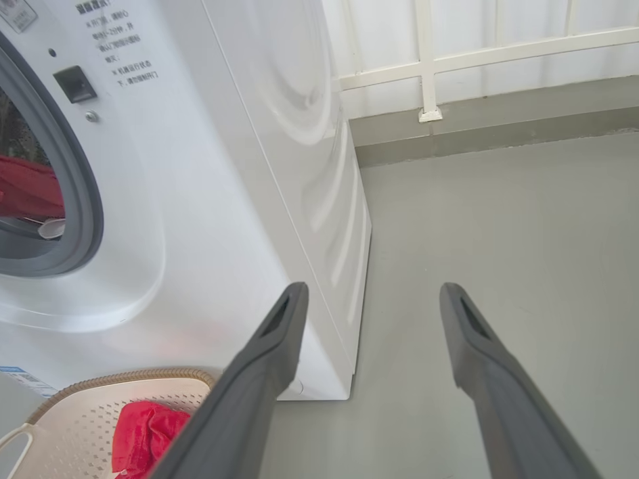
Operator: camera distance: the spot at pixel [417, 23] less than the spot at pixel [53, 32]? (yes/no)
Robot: No.
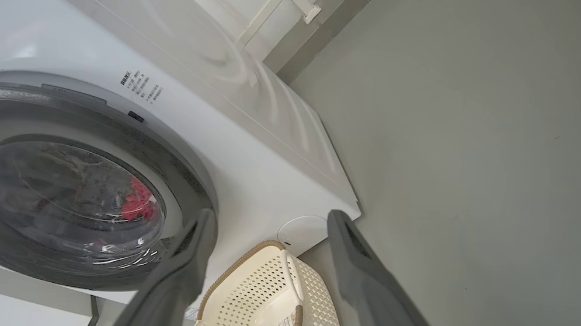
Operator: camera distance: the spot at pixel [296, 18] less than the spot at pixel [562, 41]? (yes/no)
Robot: No.
